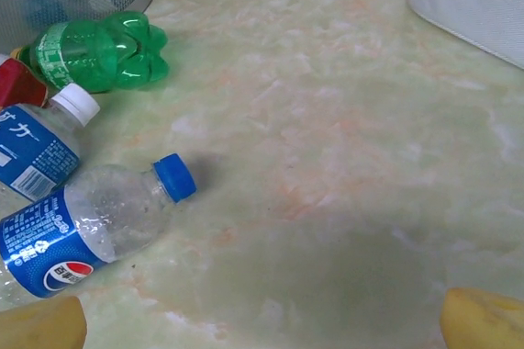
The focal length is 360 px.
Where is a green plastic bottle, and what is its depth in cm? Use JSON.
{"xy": [112, 52], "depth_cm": 28.1}
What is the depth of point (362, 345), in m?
0.19
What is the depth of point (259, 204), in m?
0.24
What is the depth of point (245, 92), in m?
0.30
